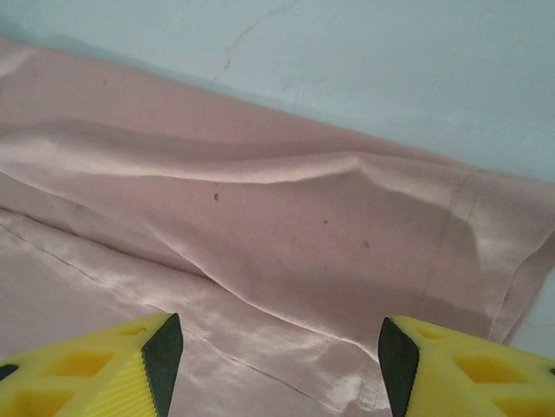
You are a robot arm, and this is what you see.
distance between the spot at [340, 92] and the smooth pink t-shirt at [286, 226] (m):
0.07
distant one of the spot at [107, 110], the smooth pink t-shirt at [286, 226]:
spot at [107, 110]
the spot at [340, 92] camera range (m):
0.15
the spot at [54, 28] behind the spot at [534, 209] (depth) (m):
0.11
the spot at [298, 341] camera range (m):
0.16
